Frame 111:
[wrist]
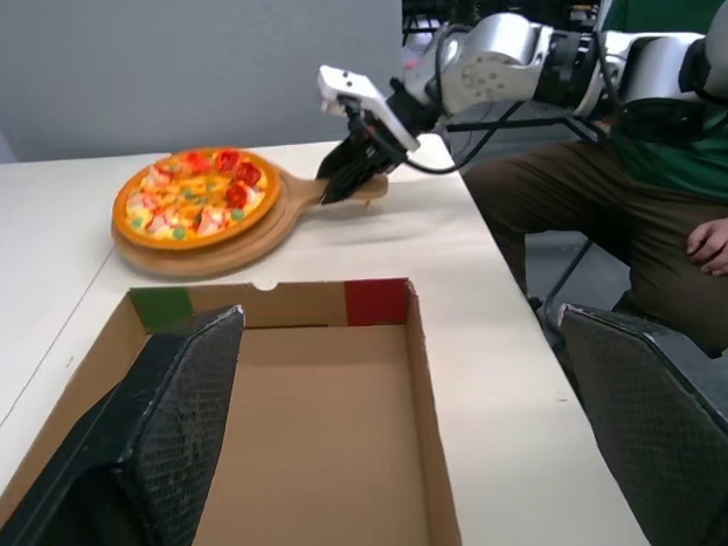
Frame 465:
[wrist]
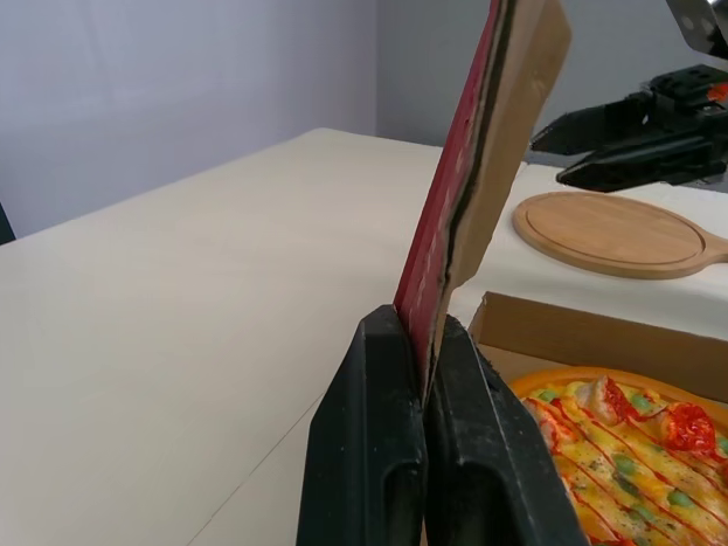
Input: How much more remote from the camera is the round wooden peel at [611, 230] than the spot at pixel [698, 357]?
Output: Taking the spot at pixel [698, 357] as the reference, the round wooden peel at [611, 230] is farther away by 21.5 centimeters.
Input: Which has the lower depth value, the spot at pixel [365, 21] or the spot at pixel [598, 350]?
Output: Of the spot at pixel [598, 350] and the spot at pixel [365, 21], the one nearer the lens is the spot at pixel [598, 350].
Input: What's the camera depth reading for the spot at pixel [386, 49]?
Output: Seen from the camera, the spot at pixel [386, 49] lies at a depth of 91.9 centimeters.
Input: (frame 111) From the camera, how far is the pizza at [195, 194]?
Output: From the lens, the pizza at [195, 194] is about 46.6 centimeters away.
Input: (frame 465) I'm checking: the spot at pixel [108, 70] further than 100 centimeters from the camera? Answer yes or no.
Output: No
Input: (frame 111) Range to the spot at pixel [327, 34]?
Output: The spot at pixel [327, 34] sits 62.5 centimeters from the camera.
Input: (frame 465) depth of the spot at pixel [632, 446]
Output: The camera is separated from the spot at pixel [632, 446] by 23.6 centimeters.
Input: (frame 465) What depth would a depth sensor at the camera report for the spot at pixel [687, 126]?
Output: The camera sees the spot at pixel [687, 126] at a depth of 24.1 centimeters.
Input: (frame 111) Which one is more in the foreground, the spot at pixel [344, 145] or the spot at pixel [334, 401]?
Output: Between the spot at pixel [344, 145] and the spot at pixel [334, 401], the one closer to the camera is the spot at pixel [334, 401].
